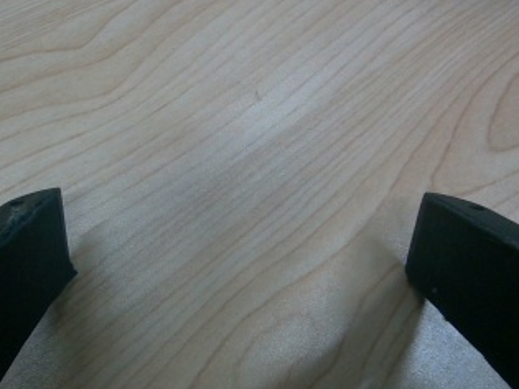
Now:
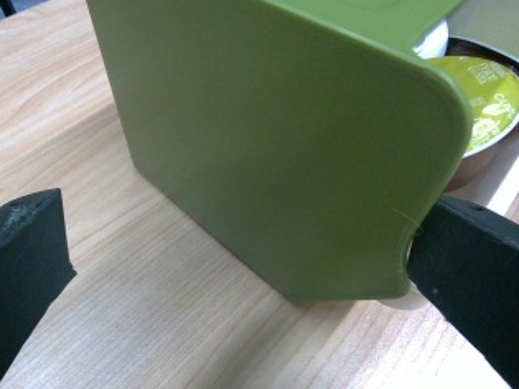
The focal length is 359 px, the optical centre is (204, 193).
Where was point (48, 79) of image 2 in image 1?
out of view
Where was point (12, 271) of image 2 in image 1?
on the gripper
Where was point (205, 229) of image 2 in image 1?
out of view
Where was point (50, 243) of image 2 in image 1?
on the gripper
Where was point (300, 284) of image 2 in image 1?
out of view
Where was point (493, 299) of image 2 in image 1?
on the gripper
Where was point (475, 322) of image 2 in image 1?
on the gripper
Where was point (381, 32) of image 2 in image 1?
out of view
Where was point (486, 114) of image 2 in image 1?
out of view
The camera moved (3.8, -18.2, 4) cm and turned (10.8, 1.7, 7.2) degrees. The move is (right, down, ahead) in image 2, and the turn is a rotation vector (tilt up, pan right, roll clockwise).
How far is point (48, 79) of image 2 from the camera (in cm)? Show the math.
In image 1: out of view, so can't triangulate
Estimated depth ~ 27.8 cm
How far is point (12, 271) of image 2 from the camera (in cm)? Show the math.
In image 1: it moves with the camera, so can't triangulate
Estimated depth ~ 6.6 cm
